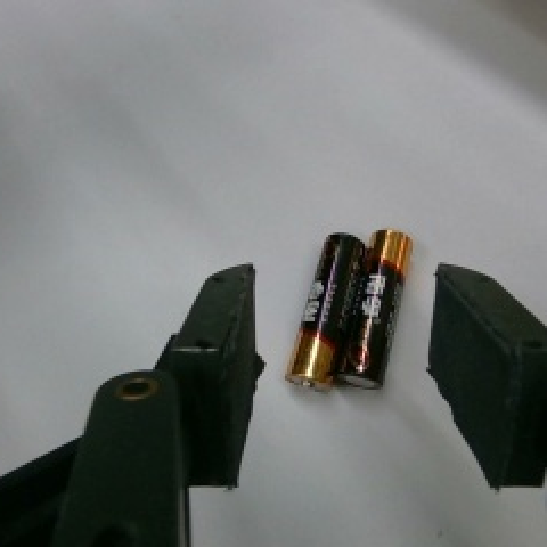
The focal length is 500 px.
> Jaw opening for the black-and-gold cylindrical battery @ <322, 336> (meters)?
Roughly 0.014m.
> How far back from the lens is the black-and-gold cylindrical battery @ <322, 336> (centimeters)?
Roughly 14.4cm.
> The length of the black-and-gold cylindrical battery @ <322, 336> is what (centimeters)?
Roughly 4.9cm.
